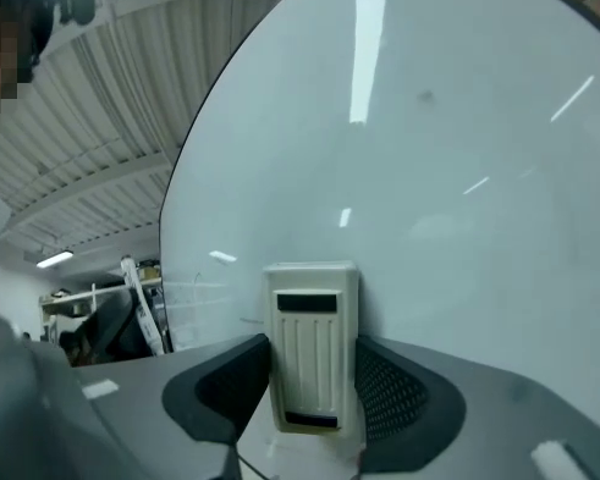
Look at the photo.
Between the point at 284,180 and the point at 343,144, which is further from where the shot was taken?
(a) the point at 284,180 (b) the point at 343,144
a
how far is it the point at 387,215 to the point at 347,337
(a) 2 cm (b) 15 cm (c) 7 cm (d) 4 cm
c
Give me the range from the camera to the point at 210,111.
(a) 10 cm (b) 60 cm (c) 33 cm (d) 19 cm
c
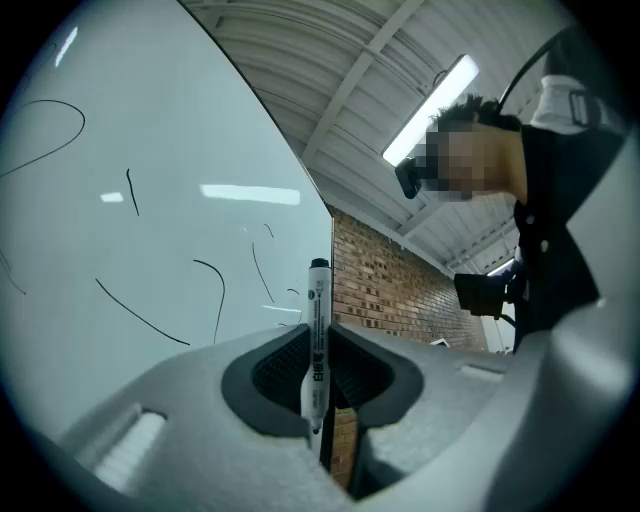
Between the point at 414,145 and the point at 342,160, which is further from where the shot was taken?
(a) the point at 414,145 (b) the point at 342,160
b
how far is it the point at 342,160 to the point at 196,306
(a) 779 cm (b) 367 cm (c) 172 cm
c
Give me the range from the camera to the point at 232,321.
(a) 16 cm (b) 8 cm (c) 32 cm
a
